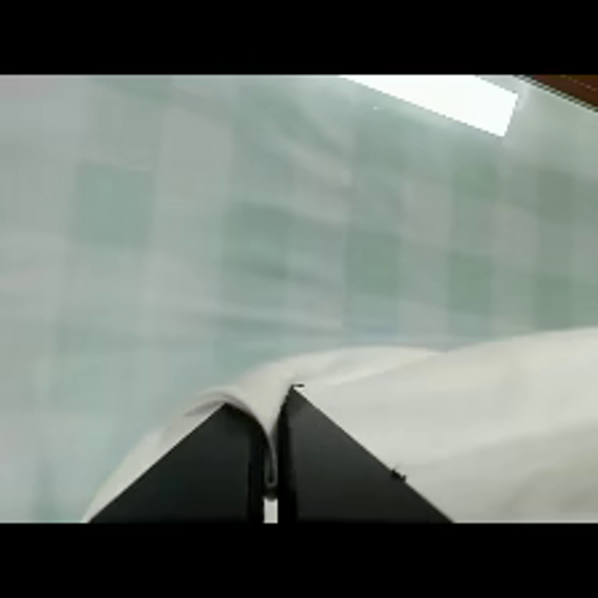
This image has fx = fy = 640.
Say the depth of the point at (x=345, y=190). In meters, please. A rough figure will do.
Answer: 0.38 m
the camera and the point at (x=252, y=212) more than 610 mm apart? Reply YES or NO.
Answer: NO
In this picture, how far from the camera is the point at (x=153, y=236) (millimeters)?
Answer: 317 mm
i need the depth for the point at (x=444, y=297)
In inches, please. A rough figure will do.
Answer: 16 in
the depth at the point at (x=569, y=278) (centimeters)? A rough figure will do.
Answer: 47 cm
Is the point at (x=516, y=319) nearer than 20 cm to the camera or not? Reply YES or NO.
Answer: NO
